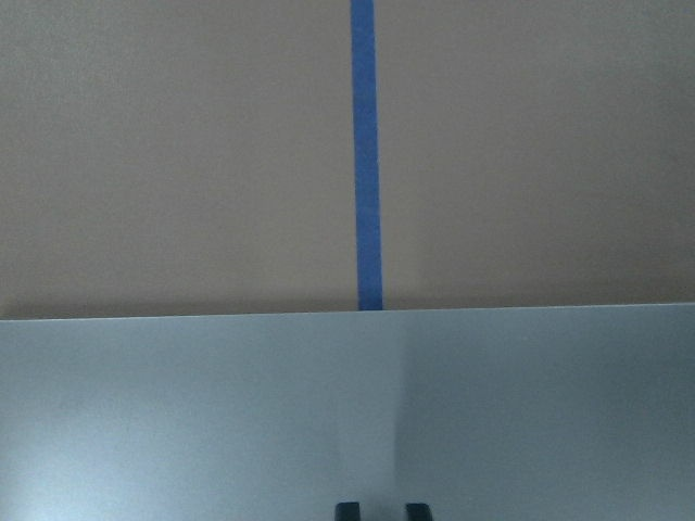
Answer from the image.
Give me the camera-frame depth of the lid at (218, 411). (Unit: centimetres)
Depth: 19.4 centimetres.
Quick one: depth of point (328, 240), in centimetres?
Around 21.0 centimetres.
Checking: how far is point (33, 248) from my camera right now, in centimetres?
Looks like 21.0 centimetres.
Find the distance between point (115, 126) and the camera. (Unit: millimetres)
214 millimetres, roughly.
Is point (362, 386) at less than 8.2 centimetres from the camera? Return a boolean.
false
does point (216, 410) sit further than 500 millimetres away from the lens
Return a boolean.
false
